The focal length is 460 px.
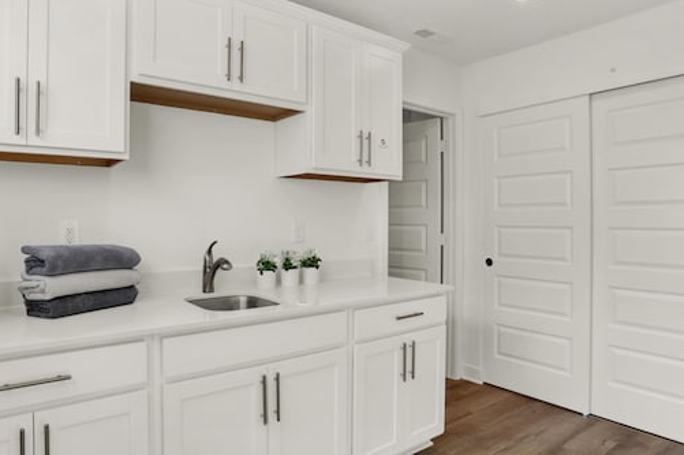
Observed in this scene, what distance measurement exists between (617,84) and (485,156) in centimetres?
98

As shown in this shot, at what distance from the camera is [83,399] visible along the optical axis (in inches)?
55.1

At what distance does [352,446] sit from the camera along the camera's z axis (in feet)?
7.01

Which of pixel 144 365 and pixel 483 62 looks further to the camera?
pixel 483 62

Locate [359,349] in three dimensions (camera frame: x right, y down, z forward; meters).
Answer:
(0.08, 0.56, 2.14)

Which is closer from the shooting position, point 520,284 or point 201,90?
point 201,90

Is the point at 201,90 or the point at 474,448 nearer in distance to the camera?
the point at 201,90

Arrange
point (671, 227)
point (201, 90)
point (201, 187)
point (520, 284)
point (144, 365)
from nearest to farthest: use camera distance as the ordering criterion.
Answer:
point (144, 365)
point (201, 90)
point (201, 187)
point (671, 227)
point (520, 284)

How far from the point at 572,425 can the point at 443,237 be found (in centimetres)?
155

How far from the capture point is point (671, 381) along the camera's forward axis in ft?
9.16

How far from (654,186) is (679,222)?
0.78 feet

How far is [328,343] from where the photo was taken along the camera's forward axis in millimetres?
2019

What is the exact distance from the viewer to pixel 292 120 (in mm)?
2454

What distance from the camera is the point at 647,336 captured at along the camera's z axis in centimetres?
287

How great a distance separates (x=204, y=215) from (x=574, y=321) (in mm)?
2505

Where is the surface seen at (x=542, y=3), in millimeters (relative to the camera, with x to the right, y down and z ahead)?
(1143, -1284, 2701)

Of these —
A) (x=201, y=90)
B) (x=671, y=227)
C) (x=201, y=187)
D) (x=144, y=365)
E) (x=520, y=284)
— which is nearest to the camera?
(x=144, y=365)

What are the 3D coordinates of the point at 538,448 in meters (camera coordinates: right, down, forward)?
(1.09, 1.24, 2.66)

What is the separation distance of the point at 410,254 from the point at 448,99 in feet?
4.32

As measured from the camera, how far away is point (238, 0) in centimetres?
207

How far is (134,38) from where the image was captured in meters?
1.79

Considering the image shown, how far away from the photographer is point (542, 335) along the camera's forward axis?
3.35 meters

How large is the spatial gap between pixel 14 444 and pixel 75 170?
1129 millimetres
